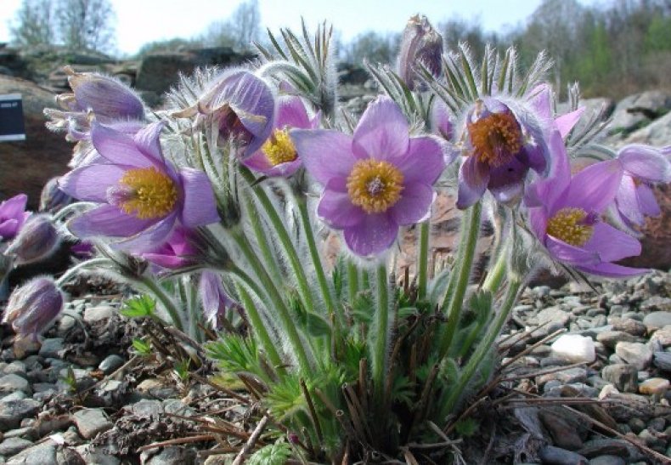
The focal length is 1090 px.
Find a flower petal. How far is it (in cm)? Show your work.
Pixel: (107, 223)
Edge pixels: (68, 223), (154, 221)
Apparent span = √((154 − 68)² + (223 − 221)²) = 86 px
True span ≈ 3.3 cm
Depth = focal length × true span ÷ apparent span = 1090 × 3.3 ÷ 86 = 41.8 cm
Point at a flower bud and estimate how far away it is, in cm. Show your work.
Pixel: (419, 50)
Edge pixels: (412, 89), (425, 16)
Apparent span = √((425 − 412)² + (89 − 16)²) = 74 px
True span ≈ 3.4 cm
Depth = focal length × true span ÷ apparent span = 1090 × 3.4 ÷ 74 = 50.1 cm
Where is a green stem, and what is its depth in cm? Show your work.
Pixel: (462, 275)
Edge pixels: (442, 358), (477, 203)
Apparent span = √((477 − 442)² + (358 − 203)²) = 159 px
True span ≈ 6.5 cm
Depth = focal length × true span ÷ apparent span = 1090 × 6.5 ÷ 159 = 44.6 cm
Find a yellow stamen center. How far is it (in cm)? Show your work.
Pixel: (148, 193)
Edge pixels: (120, 184), (176, 200)
Apparent span = √((176 − 120)² + (200 − 184)²) = 58 px
True span ≈ 2.2 cm
Depth = focal length × true span ÷ apparent span = 1090 × 2.2 ÷ 58 = 41.3 cm
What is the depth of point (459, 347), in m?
0.476
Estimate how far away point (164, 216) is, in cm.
40.9
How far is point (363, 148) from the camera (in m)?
0.412
